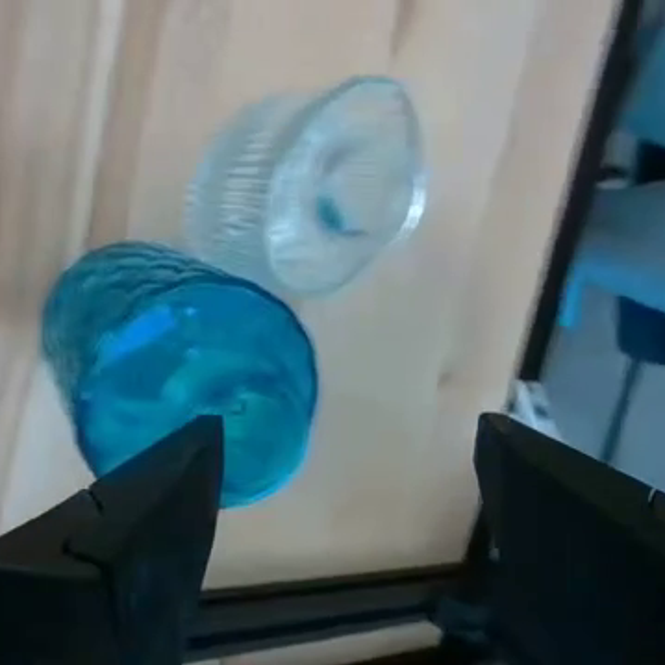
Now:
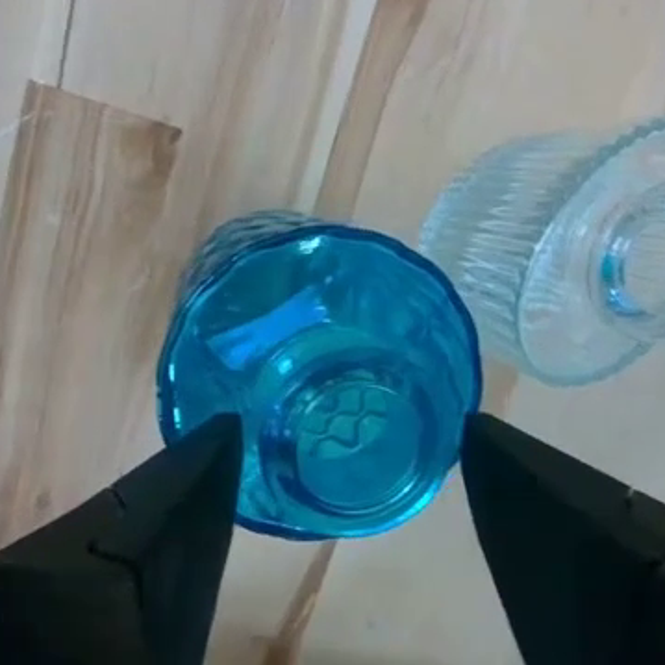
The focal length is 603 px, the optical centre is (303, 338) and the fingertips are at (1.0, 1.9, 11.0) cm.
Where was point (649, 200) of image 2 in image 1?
[349, 144]
